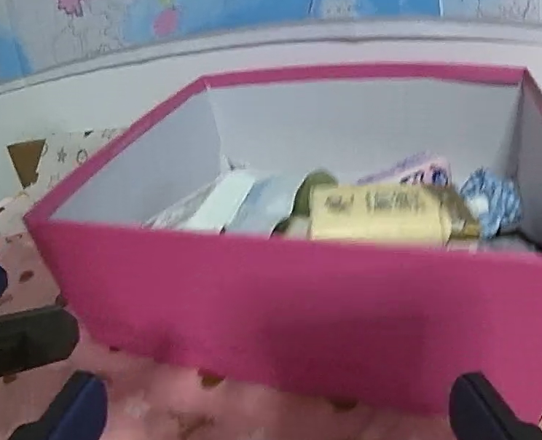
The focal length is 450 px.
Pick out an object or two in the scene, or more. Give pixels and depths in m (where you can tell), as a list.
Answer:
- yellow packet (381, 216)
- blue-white crumpled cloth (494, 194): 0.246 m

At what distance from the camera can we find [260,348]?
21.7cm

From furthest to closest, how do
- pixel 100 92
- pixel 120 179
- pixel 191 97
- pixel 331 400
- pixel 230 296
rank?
pixel 100 92 → pixel 191 97 → pixel 120 179 → pixel 331 400 → pixel 230 296

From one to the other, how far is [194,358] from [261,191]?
0.341 ft

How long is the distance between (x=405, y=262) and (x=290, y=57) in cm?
31.0

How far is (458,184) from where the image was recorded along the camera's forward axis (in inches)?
14.86

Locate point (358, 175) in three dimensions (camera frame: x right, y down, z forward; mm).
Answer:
(81, -42, 413)

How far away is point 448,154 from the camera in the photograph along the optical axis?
368 mm

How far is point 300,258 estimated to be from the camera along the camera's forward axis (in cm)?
17.1

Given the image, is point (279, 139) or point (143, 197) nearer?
point (143, 197)

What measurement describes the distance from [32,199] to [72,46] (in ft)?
0.67

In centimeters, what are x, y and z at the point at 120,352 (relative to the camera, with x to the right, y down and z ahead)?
(-10.0, 8.7, 27.7)

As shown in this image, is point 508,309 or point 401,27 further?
point 401,27

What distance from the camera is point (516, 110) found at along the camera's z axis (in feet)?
1.04

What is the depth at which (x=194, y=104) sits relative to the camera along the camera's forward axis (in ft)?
1.31

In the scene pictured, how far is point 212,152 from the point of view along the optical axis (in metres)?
0.44

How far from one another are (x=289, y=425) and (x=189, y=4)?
1.306ft

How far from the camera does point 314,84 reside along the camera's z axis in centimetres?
37.8
